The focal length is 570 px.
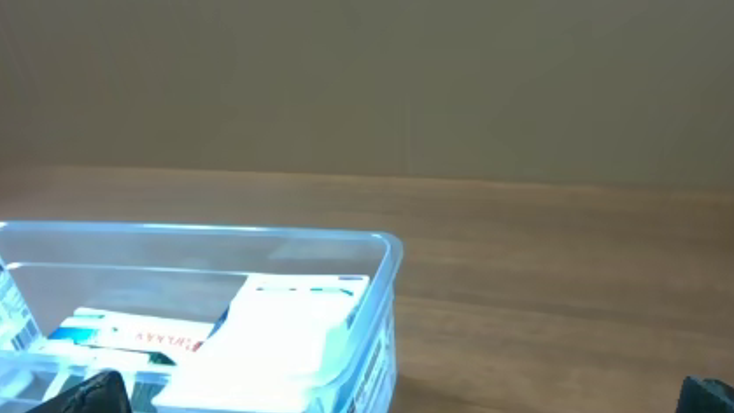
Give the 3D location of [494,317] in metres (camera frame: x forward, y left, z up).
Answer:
(0.413, -0.095, -0.082)

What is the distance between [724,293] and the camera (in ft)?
1.30

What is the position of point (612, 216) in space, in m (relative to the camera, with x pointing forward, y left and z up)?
(0.523, -0.235, -0.009)

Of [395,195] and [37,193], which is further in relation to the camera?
[37,193]

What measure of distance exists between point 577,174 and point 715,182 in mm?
136

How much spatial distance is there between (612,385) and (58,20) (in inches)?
29.47

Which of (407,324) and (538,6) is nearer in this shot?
(407,324)

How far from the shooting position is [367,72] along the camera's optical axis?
620 mm

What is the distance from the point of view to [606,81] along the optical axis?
53.1cm

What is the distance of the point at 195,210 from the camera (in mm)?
657

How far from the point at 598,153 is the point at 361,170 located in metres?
0.27

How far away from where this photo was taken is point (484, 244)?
0.51 meters

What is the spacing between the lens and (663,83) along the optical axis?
1.684 ft

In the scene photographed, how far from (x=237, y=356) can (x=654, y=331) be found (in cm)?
27.3

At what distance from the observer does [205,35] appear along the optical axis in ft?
2.20

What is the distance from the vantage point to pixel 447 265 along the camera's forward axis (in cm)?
48.4
